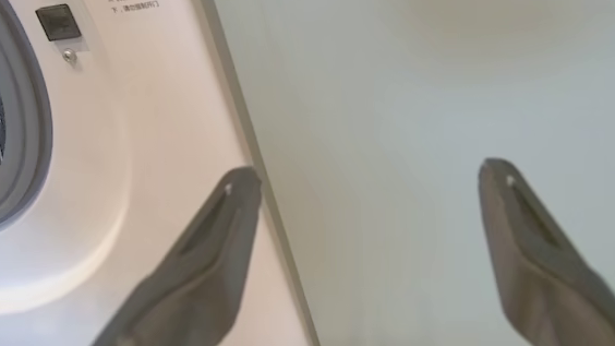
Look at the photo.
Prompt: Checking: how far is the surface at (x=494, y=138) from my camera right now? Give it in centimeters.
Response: It's 33.1 cm away.

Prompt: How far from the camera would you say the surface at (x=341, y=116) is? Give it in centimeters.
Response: 33.9 cm from the camera.

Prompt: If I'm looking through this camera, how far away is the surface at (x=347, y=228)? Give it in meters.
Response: It's 0.398 m away.

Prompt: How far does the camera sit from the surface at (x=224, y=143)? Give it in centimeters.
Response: Roughly 36.7 cm.

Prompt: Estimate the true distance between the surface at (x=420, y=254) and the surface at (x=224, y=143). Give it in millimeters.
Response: They're about 166 mm apart.

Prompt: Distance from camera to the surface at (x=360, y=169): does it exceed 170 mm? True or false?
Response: true

